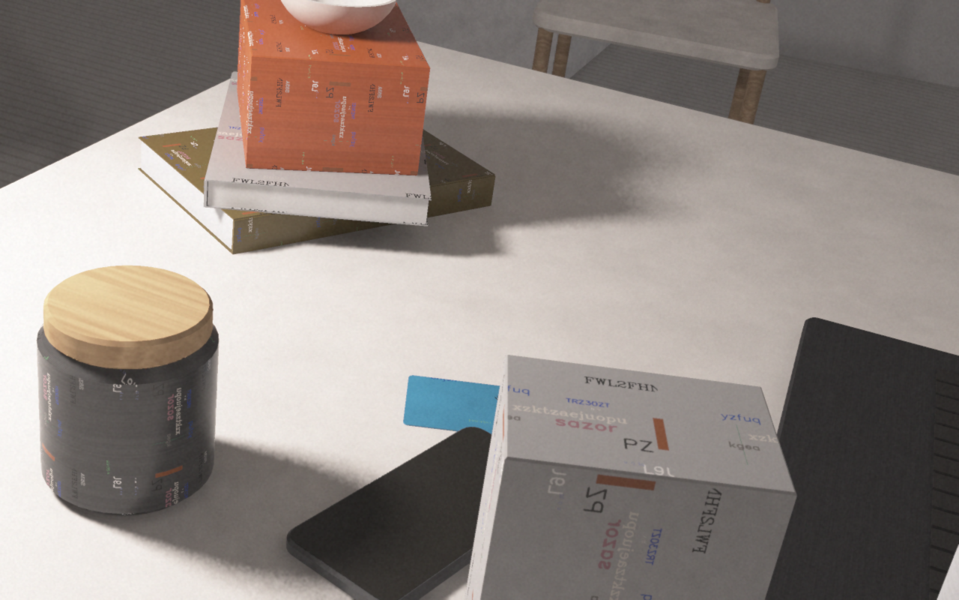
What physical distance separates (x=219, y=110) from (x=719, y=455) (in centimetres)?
79.0

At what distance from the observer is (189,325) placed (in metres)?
0.60

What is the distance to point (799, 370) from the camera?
82.0cm

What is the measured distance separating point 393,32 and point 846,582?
523 millimetres

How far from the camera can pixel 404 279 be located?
884mm

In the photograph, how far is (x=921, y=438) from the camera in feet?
2.51

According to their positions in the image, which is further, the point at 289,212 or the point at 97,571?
the point at 289,212

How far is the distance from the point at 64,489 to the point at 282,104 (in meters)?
0.35

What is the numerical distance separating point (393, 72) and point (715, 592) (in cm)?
53.7

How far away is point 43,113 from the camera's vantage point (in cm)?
272.6

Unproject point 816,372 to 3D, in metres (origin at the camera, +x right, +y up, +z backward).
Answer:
(0.218, -0.047, -0.821)

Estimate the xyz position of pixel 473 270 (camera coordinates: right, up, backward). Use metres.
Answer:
(-0.005, 0.021, -0.910)

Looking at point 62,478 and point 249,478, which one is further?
point 249,478

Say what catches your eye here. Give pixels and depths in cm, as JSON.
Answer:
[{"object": "phone", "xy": [401, 524], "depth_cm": 63.4}, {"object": "box", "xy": [330, 94], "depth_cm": 88.1}]

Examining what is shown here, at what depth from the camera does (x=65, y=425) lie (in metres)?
0.60

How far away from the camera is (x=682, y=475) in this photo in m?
0.41

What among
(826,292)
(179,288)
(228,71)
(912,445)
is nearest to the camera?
(179,288)

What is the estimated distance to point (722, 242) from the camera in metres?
1.01
